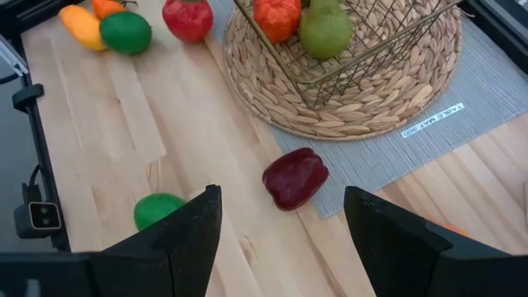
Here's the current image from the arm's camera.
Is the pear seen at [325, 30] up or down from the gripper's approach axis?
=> Up.
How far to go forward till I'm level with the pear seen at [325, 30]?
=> 30.8 cm.
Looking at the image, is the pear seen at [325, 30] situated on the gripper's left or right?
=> Right.
